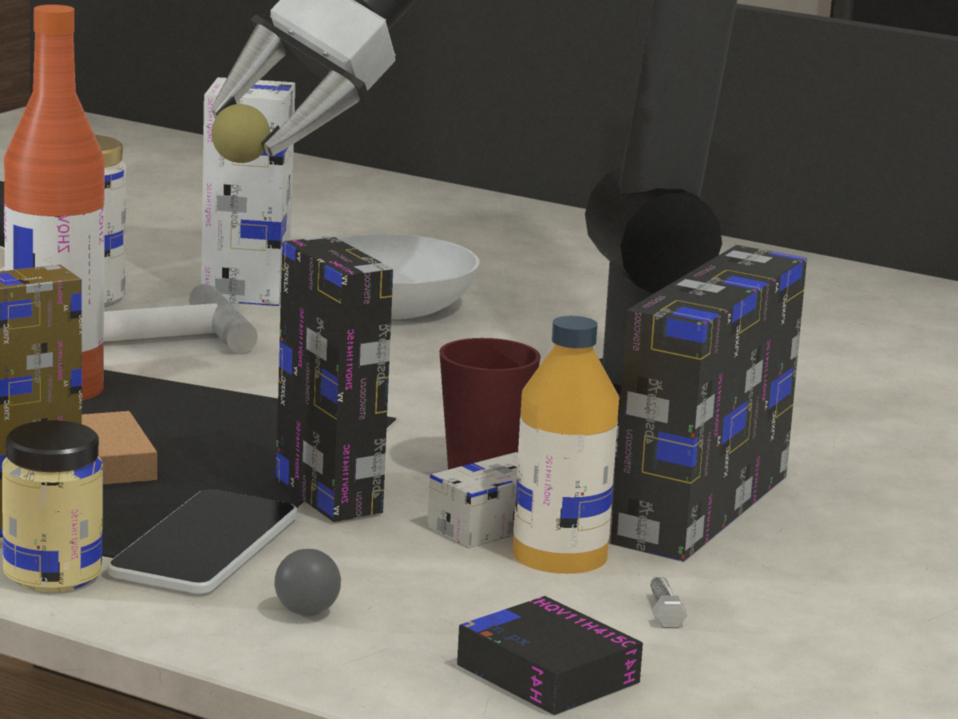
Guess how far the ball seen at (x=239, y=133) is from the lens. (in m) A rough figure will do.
1.9 m
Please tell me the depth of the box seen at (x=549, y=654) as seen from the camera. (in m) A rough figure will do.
1.6 m
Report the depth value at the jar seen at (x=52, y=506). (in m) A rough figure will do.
1.7 m
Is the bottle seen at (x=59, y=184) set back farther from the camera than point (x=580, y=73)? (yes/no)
No
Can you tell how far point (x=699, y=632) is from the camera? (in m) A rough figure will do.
1.7 m
